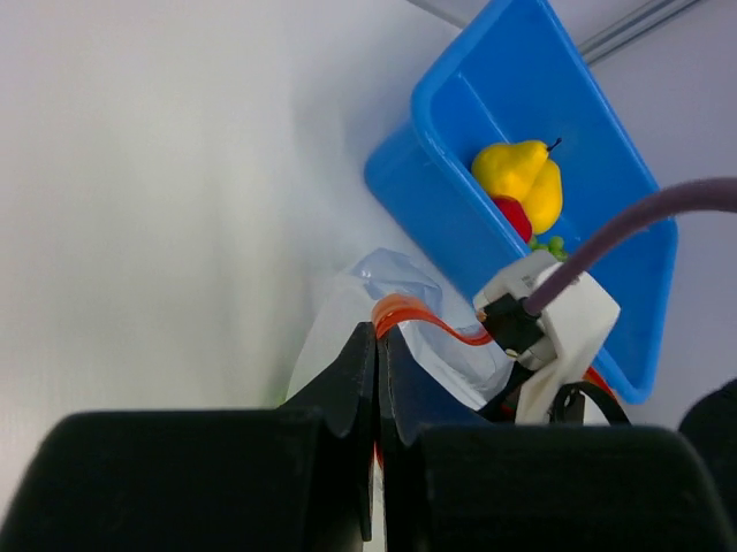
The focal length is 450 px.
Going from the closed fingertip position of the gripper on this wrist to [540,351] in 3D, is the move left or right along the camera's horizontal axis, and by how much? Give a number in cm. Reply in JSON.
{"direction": "right", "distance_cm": 6.7}

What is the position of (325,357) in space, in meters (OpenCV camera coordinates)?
(-0.040, 0.066, 0.368)

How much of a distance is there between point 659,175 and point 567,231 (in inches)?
6.10

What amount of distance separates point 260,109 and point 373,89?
0.479ft

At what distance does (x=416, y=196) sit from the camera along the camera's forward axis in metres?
0.412

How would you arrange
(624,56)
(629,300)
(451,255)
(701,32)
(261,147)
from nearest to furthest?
(261,147) < (451,255) < (629,300) < (701,32) < (624,56)

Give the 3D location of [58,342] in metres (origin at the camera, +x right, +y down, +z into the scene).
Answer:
(-0.197, 0.041, 0.277)

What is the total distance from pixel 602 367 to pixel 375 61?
400mm

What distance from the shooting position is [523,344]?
182 millimetres

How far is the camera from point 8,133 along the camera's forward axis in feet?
0.931

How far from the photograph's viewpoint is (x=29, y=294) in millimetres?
273

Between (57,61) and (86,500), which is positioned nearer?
(86,500)

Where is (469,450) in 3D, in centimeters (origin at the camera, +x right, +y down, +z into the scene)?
(0.7, 1.3, 3.2)

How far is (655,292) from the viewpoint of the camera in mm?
540

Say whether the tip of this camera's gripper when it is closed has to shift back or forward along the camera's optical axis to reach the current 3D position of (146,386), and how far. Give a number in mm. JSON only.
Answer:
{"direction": "forward", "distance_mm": 152}

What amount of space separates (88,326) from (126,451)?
306 millimetres

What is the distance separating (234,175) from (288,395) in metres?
0.184

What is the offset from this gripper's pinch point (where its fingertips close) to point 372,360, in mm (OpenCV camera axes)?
(-1, 1, -39)

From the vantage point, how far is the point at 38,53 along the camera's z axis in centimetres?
30.3

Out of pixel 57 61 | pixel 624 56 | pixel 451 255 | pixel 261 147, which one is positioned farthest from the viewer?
pixel 624 56

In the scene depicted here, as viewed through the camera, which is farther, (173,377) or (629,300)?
(629,300)

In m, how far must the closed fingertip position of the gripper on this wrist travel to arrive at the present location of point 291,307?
0.240

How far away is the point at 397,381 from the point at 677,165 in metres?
0.710

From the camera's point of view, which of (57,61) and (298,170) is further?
(298,170)

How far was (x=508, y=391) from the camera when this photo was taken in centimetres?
20.4

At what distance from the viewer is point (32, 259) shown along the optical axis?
27.8cm

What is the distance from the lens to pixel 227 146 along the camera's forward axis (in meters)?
0.372
